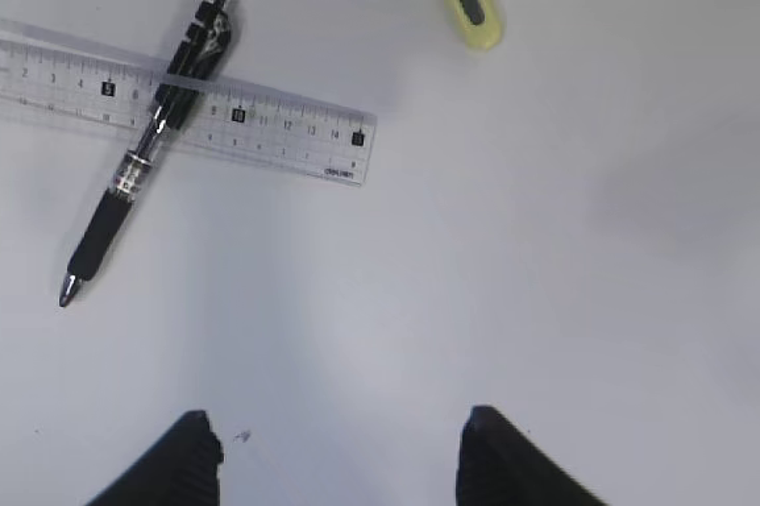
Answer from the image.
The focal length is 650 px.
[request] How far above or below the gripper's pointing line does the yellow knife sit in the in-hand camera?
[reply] up 2.4 inches
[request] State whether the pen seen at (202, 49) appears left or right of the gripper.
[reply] left
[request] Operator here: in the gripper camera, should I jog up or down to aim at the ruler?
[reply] up
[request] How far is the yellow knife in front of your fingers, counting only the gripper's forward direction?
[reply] ~6.9 inches
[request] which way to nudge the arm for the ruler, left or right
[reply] left
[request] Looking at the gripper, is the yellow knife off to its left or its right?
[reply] right
